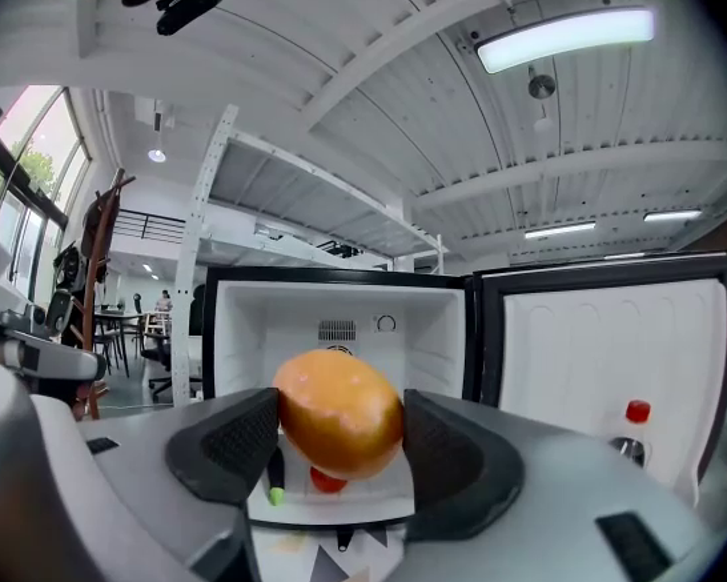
Along the camera's viewing axis, the spot at (322,348) is 46.3 cm out.
In this photo, of the spot at (334,119) and the spot at (289,211), the more distant one is the spot at (334,119).
Judging by eye, the spot at (302,432) is 8.4 cm from the camera.
The straight-line distance between the spot at (332,193) and the spot at (302,432) is 114.4 cm.
Looking through the camera, the spot at (332,193) is about 104.2 cm away.
The camera sees the spot at (372,156) at a depth of 200.0 cm.
The z-distance from the camera to the spot at (176,297) is 43.9 cm.
